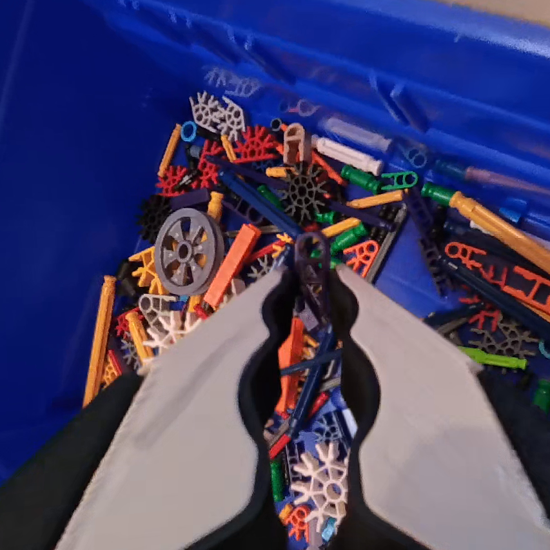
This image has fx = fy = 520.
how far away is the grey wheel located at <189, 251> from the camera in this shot 23.1 cm.
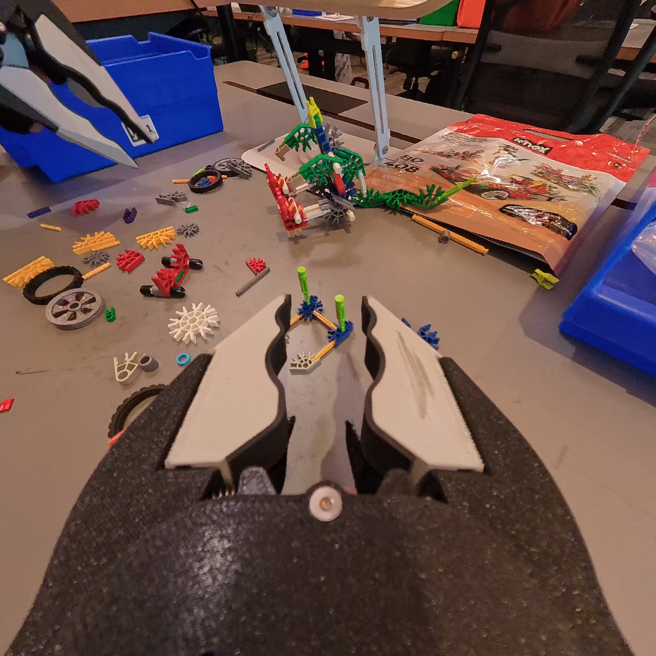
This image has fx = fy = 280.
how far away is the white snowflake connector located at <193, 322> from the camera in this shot 22.3 cm.
